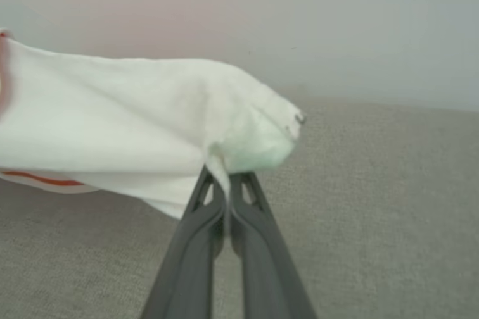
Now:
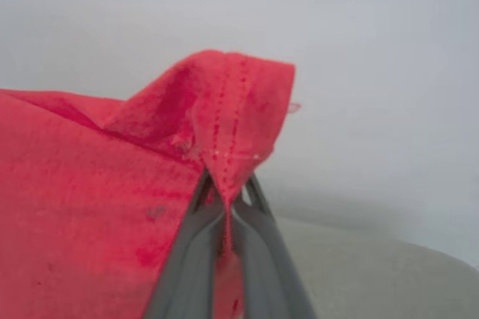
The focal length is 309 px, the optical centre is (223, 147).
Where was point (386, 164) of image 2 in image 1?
[467, 21]
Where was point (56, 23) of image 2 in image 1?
out of view
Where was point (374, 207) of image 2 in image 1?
[451, 90]
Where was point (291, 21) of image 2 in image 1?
out of view
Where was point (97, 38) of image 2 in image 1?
out of view
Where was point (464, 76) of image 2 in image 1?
out of view
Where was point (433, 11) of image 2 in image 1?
out of view
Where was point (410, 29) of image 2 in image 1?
out of view
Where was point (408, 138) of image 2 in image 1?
out of view
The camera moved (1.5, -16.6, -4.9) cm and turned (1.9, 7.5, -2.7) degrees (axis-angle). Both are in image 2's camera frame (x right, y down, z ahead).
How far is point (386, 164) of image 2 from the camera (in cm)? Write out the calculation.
In image 1: (467, 21)
Lens distortion: too large to triangulate
Estimated depth ~ 49.0 cm
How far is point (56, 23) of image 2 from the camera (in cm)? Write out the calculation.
In image 1: out of view, so can't triangulate
Estimated depth ~ 41.9 cm
